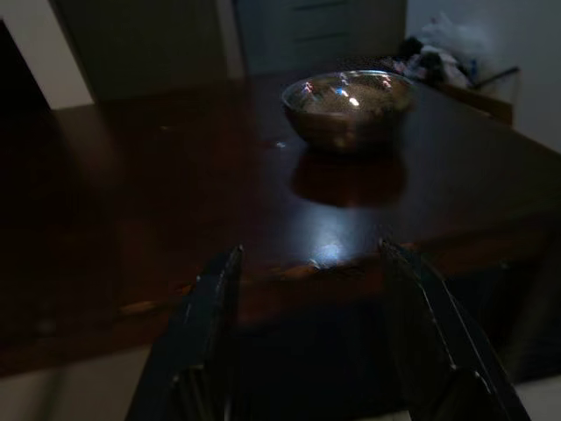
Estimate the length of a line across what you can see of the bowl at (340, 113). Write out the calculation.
True size ≈ 13.8 cm
Opposite edges: (286, 117), (410, 108)
Size in the image = sqrt((410 - 286)^2 + (117 - 108)^2) = 124 px
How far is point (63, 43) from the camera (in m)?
0.98
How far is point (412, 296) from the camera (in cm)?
8.5
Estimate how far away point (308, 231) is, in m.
0.30
